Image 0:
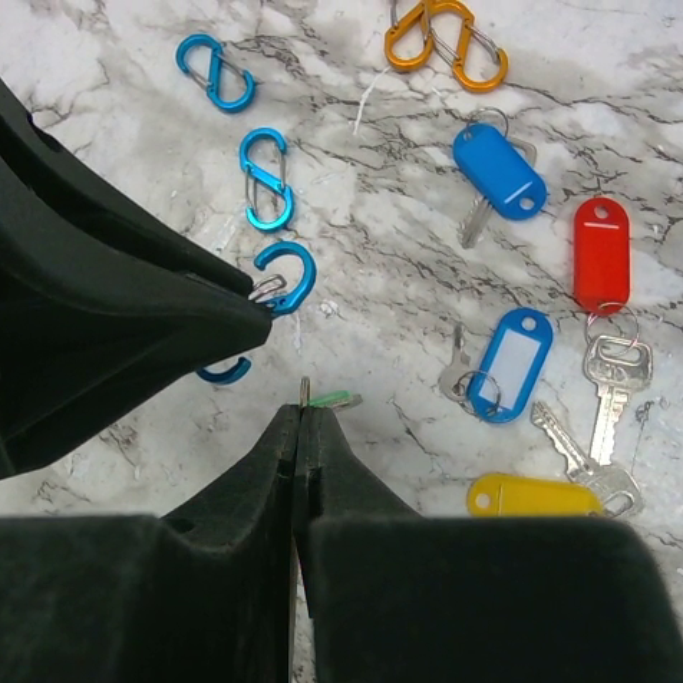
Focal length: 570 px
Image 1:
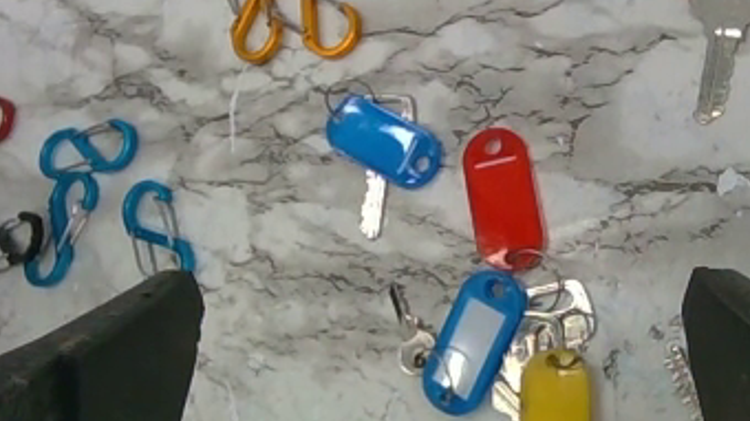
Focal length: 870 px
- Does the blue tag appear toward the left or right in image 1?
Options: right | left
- right
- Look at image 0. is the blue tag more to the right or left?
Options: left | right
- right
